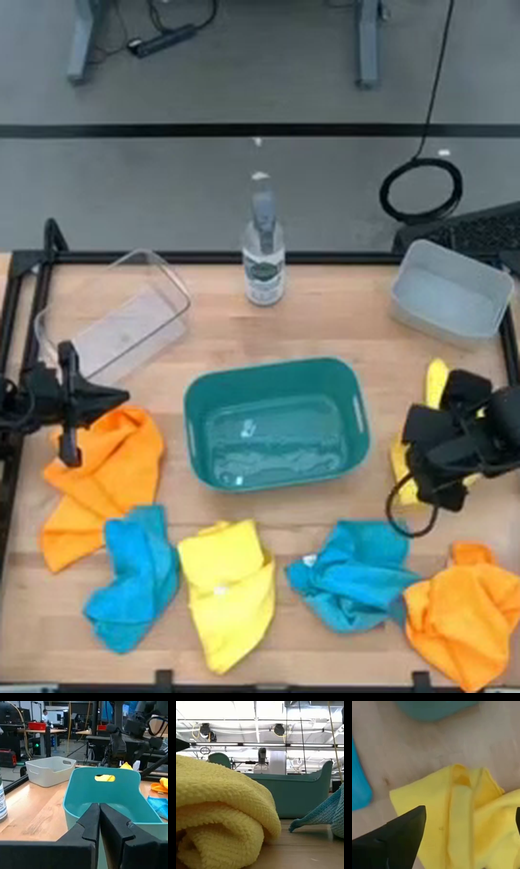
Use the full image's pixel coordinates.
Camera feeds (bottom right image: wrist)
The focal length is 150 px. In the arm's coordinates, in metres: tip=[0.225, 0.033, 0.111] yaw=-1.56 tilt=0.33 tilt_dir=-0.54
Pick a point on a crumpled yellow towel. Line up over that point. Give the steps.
Crumpled yellow towel: pixel (471, 813)
Spot straight below the gripper: (452, 793)
Gap right in the image ≈ 0.026 m
Gap up in the image ≈ -0.028 m
Image right, in the arm's axes = (cos(yaw), sin(yaw)) = (cos(-1.56), sin(-1.56)) = (0.011, -1.000)
Image up, in the arm's axes = (-sin(yaw), cos(yaw)) = (1.000, 0.011)
Move = gap right × image right + gap up × image up = 0.026 × (0.011, -1.000) + (-0.028) × (1.000, 0.011) = (-0.028, -0.026) m
New position = tip + move = (0.225, 0.033) + (-0.028, -0.026) = (0.197, 0.007) m
Distance to move = √((-0.028)² + (-0.026)²) = 0.038 m
Already lined up (within 0.02 m)? 0.038 ≥ 0.02, so no
